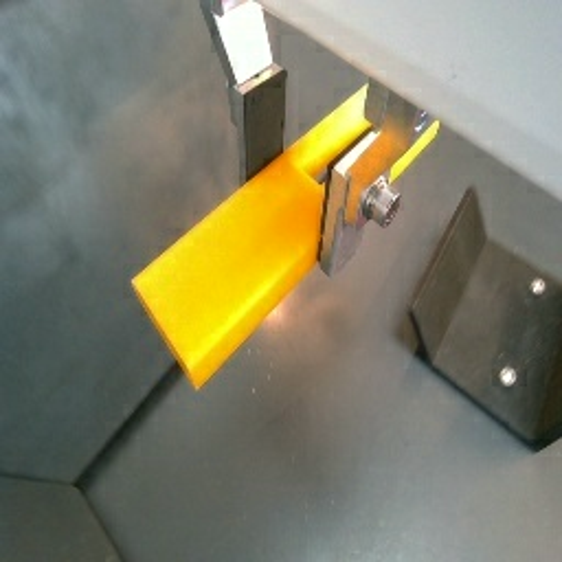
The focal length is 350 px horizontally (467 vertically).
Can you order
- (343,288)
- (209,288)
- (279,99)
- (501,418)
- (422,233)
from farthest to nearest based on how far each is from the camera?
(422,233) > (343,288) > (501,418) > (279,99) > (209,288)

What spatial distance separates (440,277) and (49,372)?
272mm

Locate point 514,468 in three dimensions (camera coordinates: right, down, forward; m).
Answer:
(0.158, 0.091, 0.223)

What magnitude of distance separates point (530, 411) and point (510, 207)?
164 mm

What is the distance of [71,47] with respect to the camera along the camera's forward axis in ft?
0.740

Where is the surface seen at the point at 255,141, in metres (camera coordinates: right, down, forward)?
(-0.008, -0.045, 0.147)

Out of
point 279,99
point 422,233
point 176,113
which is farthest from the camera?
point 422,233

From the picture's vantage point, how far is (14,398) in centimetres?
20.1

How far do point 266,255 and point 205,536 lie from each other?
0.498ft

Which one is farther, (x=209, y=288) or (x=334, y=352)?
(x=334, y=352)

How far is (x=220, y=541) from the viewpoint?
0.208 m

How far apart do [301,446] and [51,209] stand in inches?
7.85

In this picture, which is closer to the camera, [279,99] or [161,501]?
[279,99]

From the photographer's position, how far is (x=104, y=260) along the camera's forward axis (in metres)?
0.230

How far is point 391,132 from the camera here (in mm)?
106

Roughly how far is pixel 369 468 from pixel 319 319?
91mm

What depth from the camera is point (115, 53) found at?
0.240 meters

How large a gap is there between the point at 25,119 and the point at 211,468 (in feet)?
0.667

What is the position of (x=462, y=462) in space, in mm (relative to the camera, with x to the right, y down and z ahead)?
(124, 89, 226)

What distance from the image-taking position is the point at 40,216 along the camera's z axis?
212 mm

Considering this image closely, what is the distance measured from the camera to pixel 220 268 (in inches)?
5.07

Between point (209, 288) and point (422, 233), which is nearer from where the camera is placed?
point (209, 288)

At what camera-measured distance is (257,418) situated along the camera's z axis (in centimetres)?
24.2
